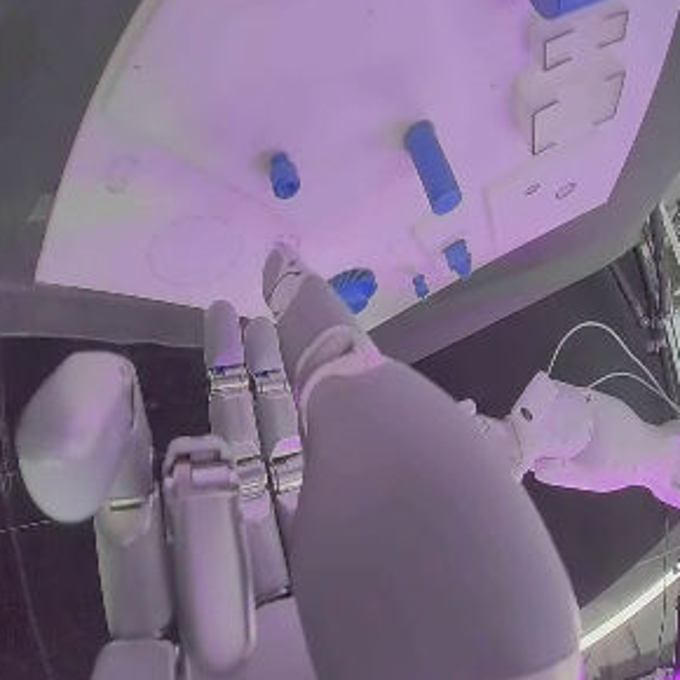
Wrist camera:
point <533, 123> depth from viewpoint: 15.6 cm
further back: point <99, 245> or point <453, 287>: Point <453, 287>
greater camera distance (point <432, 106>, point <559, 181>): Point <559, 181>
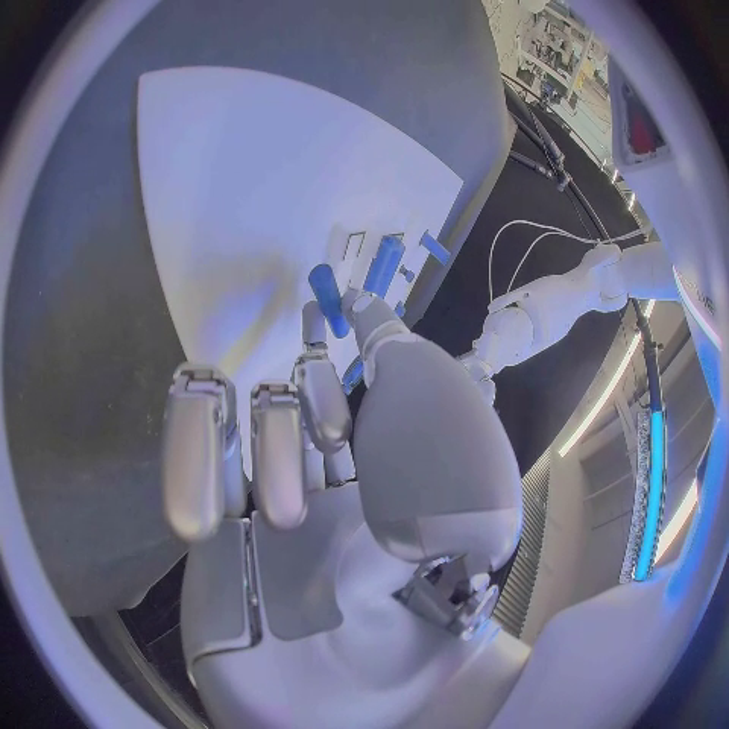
point <274, 269> depth from viewpoint: 11.6 cm
further back: point <503, 210> or point <397, 151>: Point <503, 210>
greater camera distance (point <441, 230>, point <292, 345>): Point <441, 230>
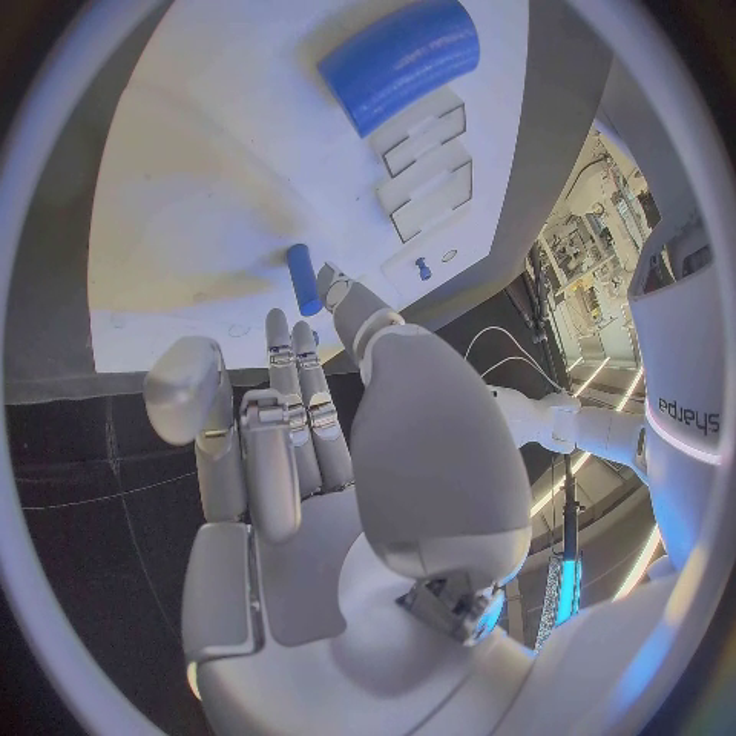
point <292, 181> depth from viewpoint: 9.9 cm
further back: point <322, 350> or point <514, 201>: Point <322, 350>
greater camera distance (point <296, 229>, point <289, 203>): Point <296, 229>
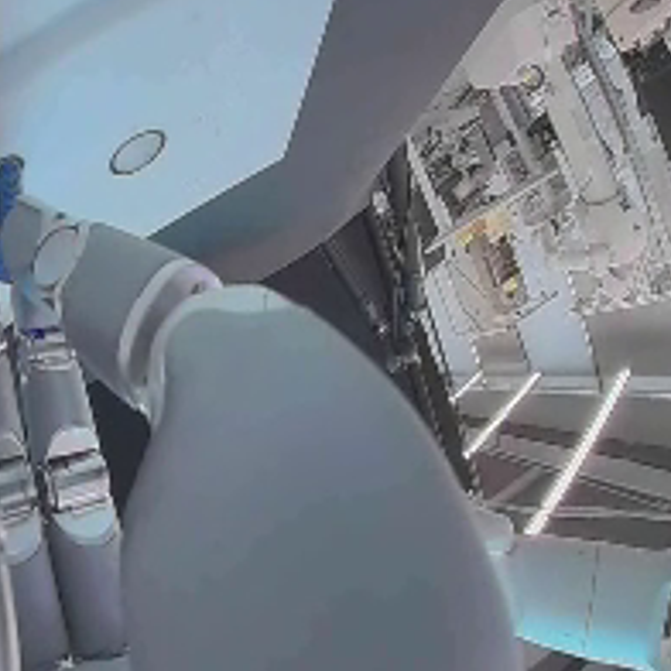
point <306, 1> depth from viewpoint: 15.1 cm
further back: point <1, 145> or point <289, 111>: Point <289, 111>
greater camera distance (point <409, 56>, point <463, 193>): Point <463, 193>
